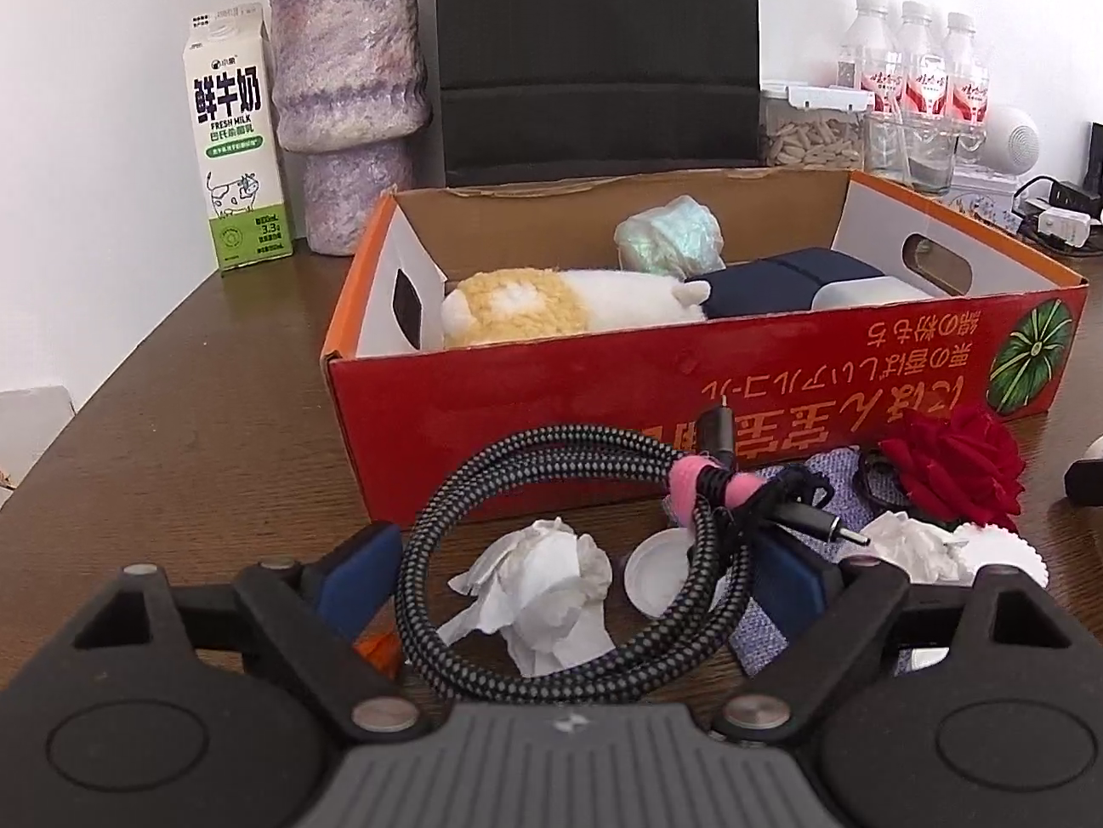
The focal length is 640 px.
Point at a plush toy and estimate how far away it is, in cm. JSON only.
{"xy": [514, 304], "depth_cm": 25.1}
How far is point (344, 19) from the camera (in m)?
0.404
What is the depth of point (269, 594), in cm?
8.2
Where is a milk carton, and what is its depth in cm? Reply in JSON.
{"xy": [226, 61], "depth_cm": 42.8}
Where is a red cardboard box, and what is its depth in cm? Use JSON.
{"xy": [816, 380], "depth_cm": 21.4}
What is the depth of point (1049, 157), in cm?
61.8
